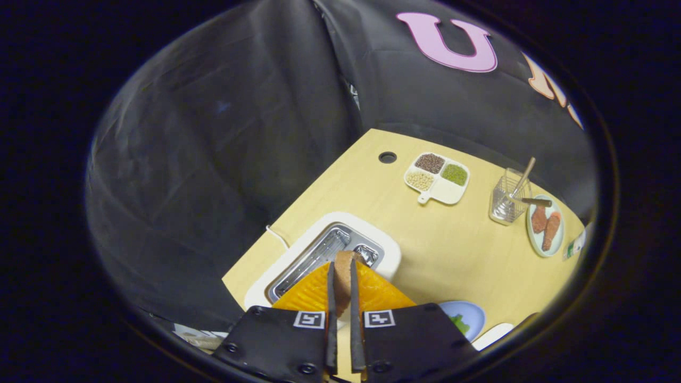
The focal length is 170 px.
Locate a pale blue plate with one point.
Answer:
(473, 314)

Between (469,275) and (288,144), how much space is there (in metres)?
0.702

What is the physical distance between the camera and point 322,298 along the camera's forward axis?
3.41 inches

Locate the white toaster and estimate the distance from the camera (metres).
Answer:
(391, 250), 0.169 metres

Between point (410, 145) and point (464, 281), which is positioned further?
point (410, 145)

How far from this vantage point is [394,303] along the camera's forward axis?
7.9cm

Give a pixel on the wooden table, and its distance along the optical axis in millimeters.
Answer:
(447,250), 295 millimeters

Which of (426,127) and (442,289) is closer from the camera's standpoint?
(442,289)

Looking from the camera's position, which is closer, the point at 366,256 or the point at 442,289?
the point at 366,256

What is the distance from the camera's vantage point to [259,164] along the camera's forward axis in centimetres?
55.1

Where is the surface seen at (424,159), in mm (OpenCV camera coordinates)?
(227, -126, 449)

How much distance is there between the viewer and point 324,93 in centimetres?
56.8

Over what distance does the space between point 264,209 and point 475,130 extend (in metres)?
0.854

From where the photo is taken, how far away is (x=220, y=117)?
0.379m

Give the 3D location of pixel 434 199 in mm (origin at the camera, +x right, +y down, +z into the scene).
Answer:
(214, 3, 380)

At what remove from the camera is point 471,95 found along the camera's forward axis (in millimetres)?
336

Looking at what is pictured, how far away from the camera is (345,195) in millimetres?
453

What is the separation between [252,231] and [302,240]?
523 mm

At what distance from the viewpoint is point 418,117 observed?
560 millimetres

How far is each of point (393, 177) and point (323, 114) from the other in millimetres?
422
